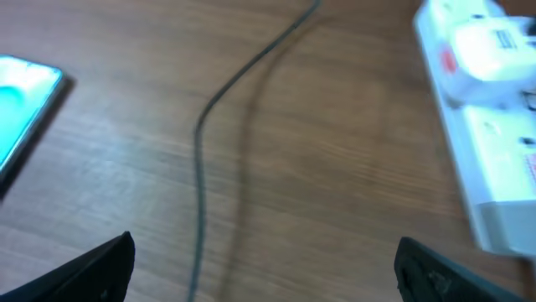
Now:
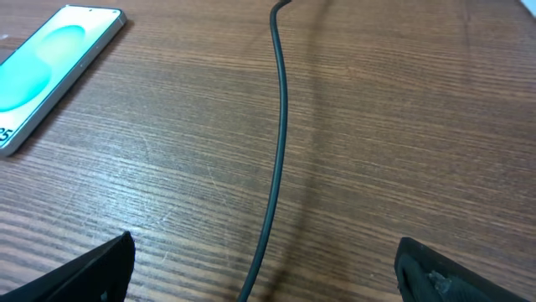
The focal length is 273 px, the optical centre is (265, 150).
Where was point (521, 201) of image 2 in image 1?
out of view
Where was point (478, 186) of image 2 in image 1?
[353, 287]
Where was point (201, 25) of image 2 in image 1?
[144, 93]
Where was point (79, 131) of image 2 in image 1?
[27, 214]
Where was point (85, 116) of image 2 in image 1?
[32, 197]
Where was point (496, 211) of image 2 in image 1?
out of view
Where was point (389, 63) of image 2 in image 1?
[309, 157]
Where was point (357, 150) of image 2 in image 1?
[267, 249]
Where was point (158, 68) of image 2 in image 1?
[101, 145]
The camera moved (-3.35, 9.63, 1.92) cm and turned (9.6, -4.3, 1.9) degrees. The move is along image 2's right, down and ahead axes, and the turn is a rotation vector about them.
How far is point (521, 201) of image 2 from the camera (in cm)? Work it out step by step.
Match in image 1: out of view, so can't triangulate
Depth ≈ 12.8 cm
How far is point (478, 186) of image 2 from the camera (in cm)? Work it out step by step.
Match in image 1: (353, 287)
Lens distortion: small
With the camera's turn undone = (353, 287) rotated by (-9.6, 4.3, -1.9) degrees = (393, 352)
Shift in y = 352 - 186 = 166 px
Pixels from centre = 352 - 150 = 202 px
Depth = (focal length · move down - pixels from centre · move ahead) / shift = (273 · 9.63 - 202 · 1.92) / 166 = (2628.99 - 387.84) / 166 = 2241.15 / 166 = 13.5 cm
